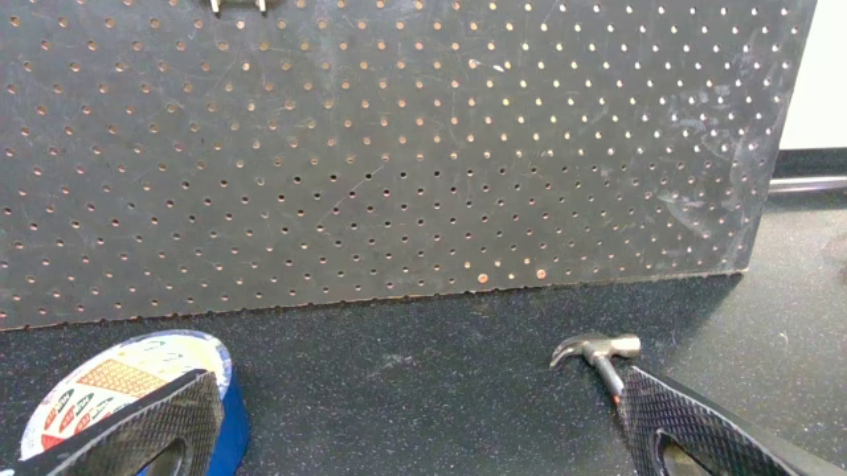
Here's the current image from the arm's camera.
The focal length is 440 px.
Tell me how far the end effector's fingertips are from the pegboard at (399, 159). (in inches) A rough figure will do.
9 in.
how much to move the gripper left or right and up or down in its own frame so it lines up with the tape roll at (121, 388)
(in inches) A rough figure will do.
It's 6 in to the left and 4 in down in the gripper's frame.
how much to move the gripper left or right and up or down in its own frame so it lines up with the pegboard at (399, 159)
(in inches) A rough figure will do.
To center the pegboard at (399, 159) on the tool axis, the gripper moves 1 in to the left and 1 in down.
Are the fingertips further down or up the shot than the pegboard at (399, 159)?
In the shot, the fingertips appear further down.
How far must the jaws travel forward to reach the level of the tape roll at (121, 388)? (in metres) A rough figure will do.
That'd be 0.09 m.
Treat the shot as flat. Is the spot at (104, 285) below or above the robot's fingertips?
In the shot, the spot at (104, 285) is above the robot's fingertips.
